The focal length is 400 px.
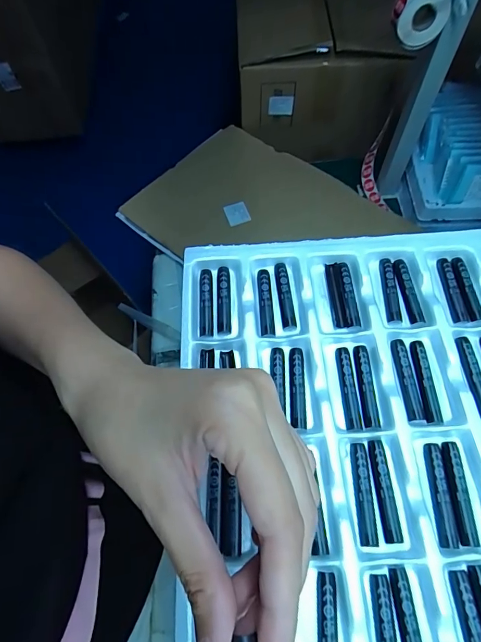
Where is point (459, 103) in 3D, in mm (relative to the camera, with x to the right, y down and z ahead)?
(391, -387, 699)

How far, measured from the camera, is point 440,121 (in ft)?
2.25

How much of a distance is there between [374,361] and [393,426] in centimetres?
4.4

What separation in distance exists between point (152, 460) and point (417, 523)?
16.1 centimetres

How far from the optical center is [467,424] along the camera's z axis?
24.5cm

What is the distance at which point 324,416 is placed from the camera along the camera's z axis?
0.25 meters

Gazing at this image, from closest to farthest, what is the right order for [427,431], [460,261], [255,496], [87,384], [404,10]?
1. [255,496]
2. [87,384]
3. [427,431]
4. [460,261]
5. [404,10]

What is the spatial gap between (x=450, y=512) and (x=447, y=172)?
0.61 meters

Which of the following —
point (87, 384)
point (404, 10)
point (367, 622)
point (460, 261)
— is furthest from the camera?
point (404, 10)

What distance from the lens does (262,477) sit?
13.5 centimetres

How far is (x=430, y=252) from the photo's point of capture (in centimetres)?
30.7

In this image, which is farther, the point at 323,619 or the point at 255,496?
the point at 323,619

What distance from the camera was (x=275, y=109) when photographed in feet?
2.73

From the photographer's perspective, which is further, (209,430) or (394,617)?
(394,617)

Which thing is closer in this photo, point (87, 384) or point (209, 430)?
point (209, 430)

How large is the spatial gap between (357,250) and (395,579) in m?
0.21

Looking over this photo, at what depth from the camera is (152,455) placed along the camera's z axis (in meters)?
0.15

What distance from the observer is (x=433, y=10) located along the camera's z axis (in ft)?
1.57

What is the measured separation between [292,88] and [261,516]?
33.42 inches

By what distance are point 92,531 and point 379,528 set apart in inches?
8.45

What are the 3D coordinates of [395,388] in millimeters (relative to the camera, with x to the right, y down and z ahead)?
(101, 44, 259)

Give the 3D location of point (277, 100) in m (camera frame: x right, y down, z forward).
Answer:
(0.077, -0.459, 0.813)

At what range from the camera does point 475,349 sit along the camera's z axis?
0.891 ft
